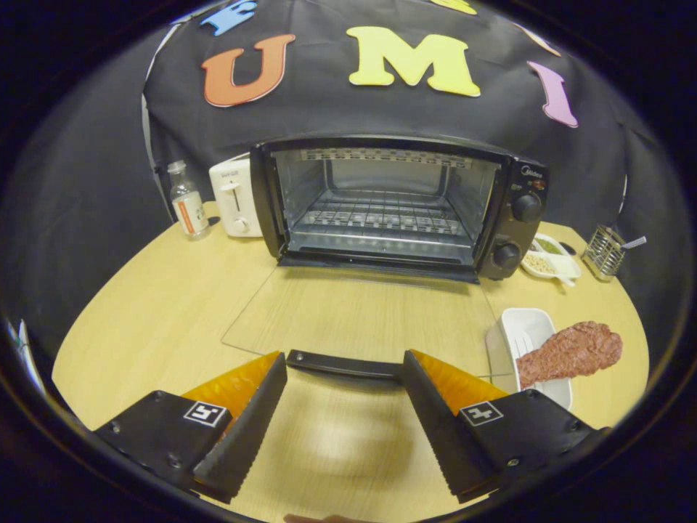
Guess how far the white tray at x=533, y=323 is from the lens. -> Depth: 0.190 m.
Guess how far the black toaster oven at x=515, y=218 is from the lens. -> Depth: 0.211 m.
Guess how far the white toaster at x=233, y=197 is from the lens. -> Depth: 0.348 m.
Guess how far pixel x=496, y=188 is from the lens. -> Depth: 0.207 m.
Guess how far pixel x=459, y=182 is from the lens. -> Depth: 0.328 m.
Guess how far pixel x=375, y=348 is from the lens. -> Depth: 0.223 m.
